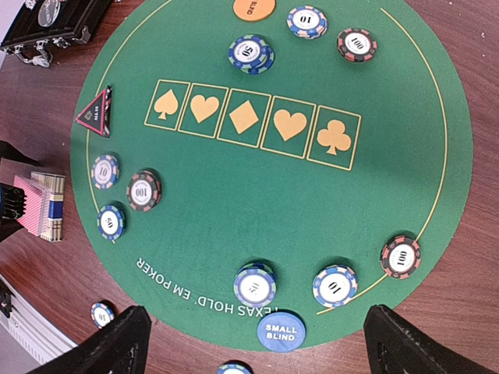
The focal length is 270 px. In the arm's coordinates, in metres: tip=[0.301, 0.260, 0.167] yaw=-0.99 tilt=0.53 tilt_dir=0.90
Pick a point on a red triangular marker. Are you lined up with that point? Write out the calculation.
Red triangular marker: pixel (94, 118)
Going straight down, the gripper lands at: (287, 257)
Gap right in the picture ≈ -0.225 m
Gap up in the picture ≈ 0.156 m
Picture right, in the arm's axes = (cos(yaw), sin(yaw)) = (cos(-0.99), sin(-0.99)) = (0.549, -0.836)
Picture up, in the arm's axes = (-sin(yaw), cos(yaw)) = (0.836, 0.549)
Move = gap right × picture right + gap up × picture up = -0.225 × (0.549, -0.836) + 0.156 × (0.836, 0.549) = (0.007, 0.274) m
Target = tip + move = (0.301, 0.260) + (0.007, 0.274) = (0.308, 0.534) m
Distance to move = √(0.007² + 0.274²) = 0.274 m
Lined up (within 0.02 m)? 0.274 ≥ 0.02, so no
